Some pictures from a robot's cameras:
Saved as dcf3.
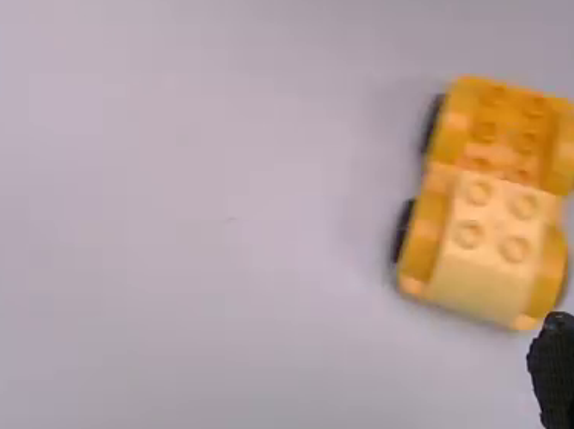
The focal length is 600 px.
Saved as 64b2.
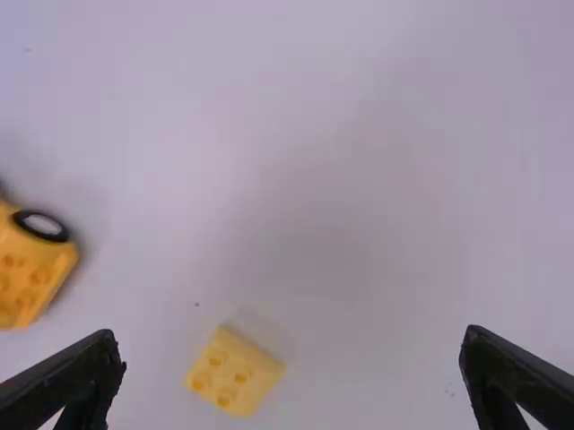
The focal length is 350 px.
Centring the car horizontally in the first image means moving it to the left.
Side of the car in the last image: left.
